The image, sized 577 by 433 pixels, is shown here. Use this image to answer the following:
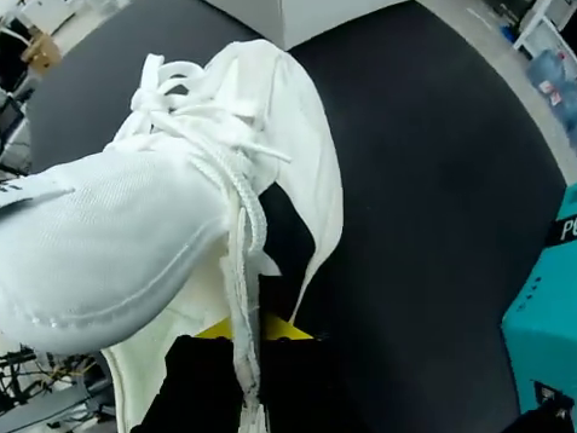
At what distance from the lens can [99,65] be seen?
0.925ft

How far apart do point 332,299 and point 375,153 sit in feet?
0.47

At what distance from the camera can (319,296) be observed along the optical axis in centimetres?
21.6

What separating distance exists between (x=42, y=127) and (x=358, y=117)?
498mm

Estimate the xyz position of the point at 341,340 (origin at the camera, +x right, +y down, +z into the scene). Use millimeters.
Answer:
(51, 110, 208)

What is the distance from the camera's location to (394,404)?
19.3 cm

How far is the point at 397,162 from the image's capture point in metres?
0.23

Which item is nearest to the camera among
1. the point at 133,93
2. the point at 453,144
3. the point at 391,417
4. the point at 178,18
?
the point at 391,417

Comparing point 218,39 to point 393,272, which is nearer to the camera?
point 393,272

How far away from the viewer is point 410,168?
23.4 cm

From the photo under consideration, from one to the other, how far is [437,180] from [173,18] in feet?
1.43

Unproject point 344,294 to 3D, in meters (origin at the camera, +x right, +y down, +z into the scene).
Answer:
(0.050, 0.068, 0.215)

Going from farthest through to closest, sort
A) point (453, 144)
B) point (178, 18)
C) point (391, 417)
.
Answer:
point (178, 18)
point (453, 144)
point (391, 417)

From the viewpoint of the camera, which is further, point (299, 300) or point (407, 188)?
point (407, 188)

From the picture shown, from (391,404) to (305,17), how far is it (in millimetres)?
418

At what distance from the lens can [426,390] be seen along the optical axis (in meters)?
0.19

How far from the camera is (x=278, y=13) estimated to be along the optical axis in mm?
204

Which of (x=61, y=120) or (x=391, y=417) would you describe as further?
(x=61, y=120)

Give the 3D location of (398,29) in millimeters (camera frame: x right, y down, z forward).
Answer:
(169, -264, 270)

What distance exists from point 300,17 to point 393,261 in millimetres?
269

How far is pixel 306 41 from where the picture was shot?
26.5cm

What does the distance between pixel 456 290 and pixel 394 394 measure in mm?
120

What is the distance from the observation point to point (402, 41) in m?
0.27
